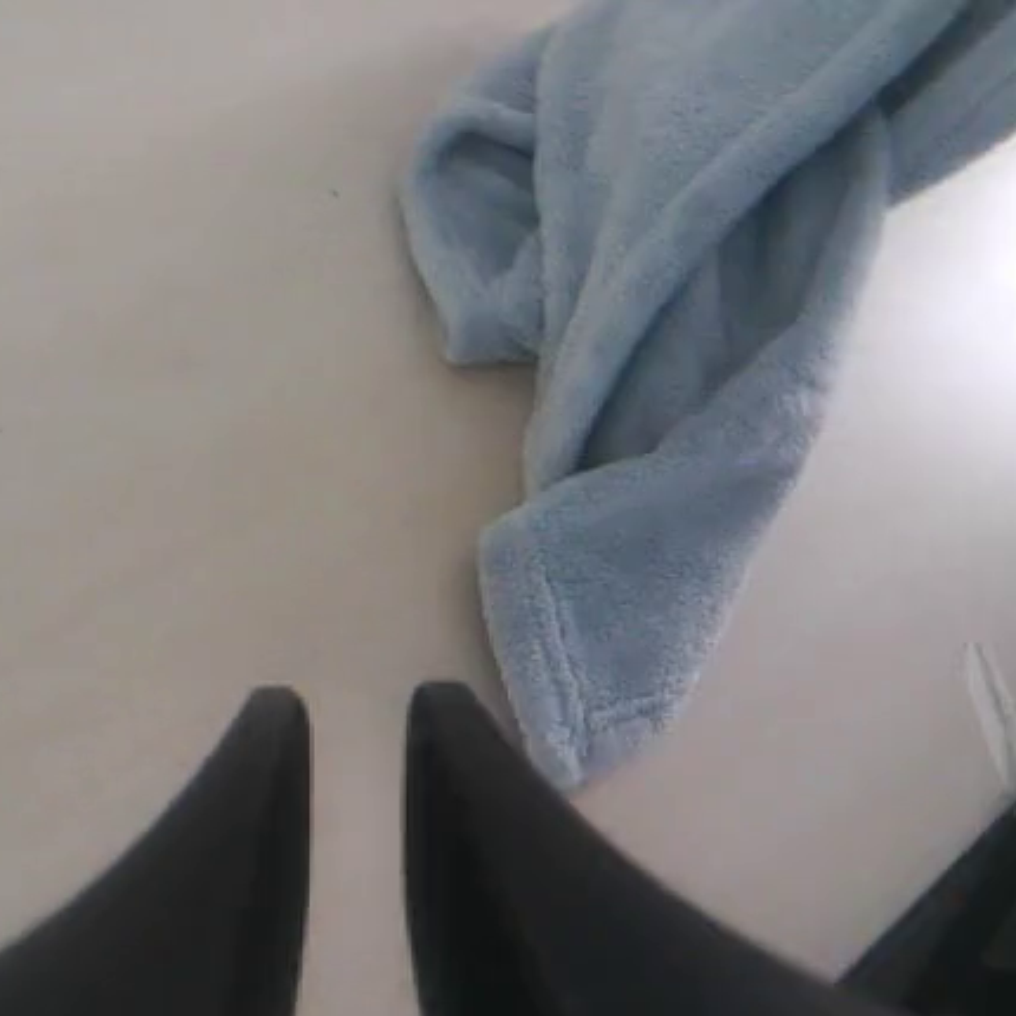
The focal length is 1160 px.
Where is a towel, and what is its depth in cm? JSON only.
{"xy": [648, 202], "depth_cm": 41.4}
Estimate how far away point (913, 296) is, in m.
0.546
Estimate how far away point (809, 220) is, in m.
0.424
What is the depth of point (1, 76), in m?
0.432
